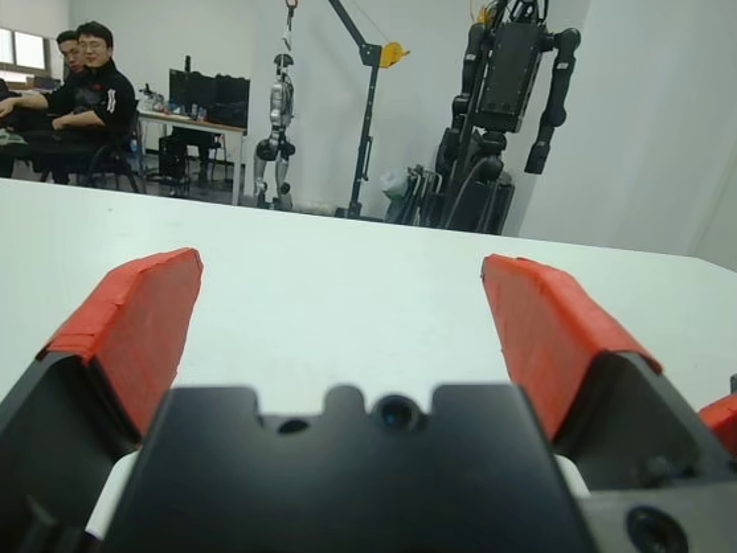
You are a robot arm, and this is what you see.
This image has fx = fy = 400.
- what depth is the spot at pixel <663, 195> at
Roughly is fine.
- Close to 80 inches.
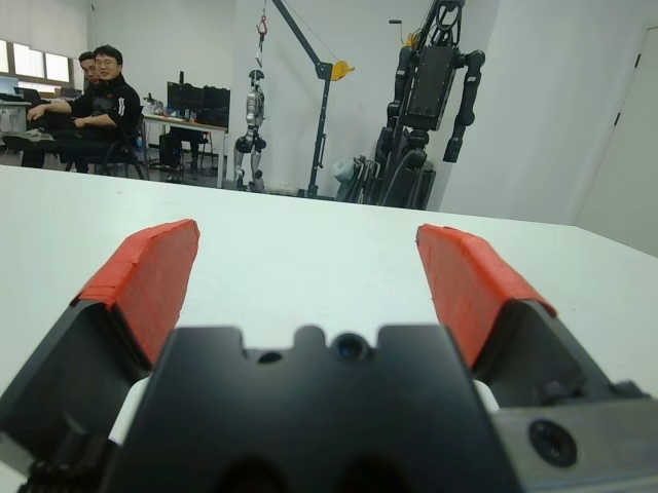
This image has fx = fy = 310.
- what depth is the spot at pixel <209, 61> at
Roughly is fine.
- Close to 128 inches.
